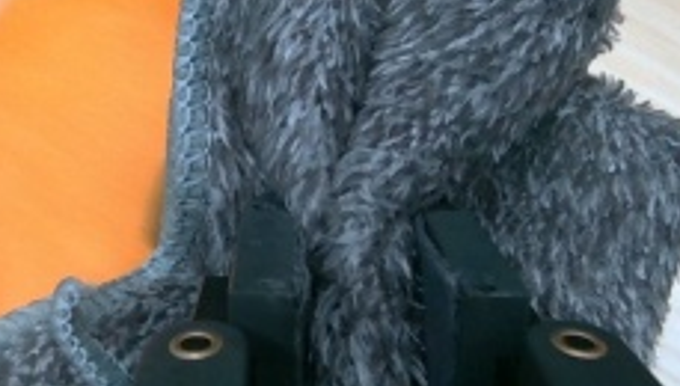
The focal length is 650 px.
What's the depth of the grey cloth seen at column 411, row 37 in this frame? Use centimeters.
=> 9.5 centimeters
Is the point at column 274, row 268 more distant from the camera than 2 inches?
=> yes
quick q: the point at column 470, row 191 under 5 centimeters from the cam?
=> no
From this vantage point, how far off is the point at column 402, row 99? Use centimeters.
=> 9.3 centimeters
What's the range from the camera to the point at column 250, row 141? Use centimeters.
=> 9.5 centimeters
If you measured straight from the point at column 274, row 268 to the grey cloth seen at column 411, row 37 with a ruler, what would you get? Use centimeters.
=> 4.1 centimeters
